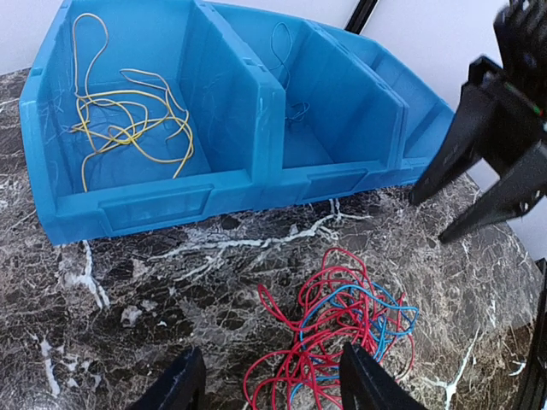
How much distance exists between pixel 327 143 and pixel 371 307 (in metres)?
0.196

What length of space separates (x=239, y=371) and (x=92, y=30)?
13.55 inches

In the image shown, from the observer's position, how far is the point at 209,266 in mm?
217

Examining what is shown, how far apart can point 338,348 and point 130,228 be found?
0.583 feet

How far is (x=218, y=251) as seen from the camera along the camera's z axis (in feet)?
0.745

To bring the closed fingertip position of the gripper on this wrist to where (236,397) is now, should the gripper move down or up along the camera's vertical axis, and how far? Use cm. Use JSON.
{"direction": "down", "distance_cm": 7.2}

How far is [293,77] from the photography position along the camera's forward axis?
1.236ft

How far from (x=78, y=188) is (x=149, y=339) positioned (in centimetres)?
13.2

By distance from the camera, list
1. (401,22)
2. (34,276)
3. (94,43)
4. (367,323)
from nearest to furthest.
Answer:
1. (34,276)
2. (367,323)
3. (94,43)
4. (401,22)

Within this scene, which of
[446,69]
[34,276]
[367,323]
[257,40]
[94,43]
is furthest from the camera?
[446,69]

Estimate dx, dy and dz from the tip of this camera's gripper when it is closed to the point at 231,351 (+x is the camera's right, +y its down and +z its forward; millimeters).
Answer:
(-27, 45, 91)

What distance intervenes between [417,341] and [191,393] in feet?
0.802

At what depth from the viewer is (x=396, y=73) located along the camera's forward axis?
0.393m

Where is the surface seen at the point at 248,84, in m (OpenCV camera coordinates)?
(-0.012, -0.081, 0.183)

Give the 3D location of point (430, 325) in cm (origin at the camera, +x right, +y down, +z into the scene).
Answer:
(16.5, 11.9, 24.7)

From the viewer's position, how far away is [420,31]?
0.531 metres

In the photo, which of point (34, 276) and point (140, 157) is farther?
point (140, 157)

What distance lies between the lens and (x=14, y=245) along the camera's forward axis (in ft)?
0.544

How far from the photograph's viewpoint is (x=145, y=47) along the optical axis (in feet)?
0.921

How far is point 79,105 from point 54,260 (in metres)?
0.174

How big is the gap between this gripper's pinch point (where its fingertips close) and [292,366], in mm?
115

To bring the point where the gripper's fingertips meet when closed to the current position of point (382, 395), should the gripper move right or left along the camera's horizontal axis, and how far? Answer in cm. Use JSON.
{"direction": "right", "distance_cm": 2.7}

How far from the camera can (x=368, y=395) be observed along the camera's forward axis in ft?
0.202

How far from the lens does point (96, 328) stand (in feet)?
0.525

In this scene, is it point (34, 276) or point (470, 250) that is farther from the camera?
point (470, 250)

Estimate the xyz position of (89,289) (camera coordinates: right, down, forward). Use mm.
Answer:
(-123, 58, 173)

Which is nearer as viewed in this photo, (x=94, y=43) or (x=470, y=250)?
(x=94, y=43)
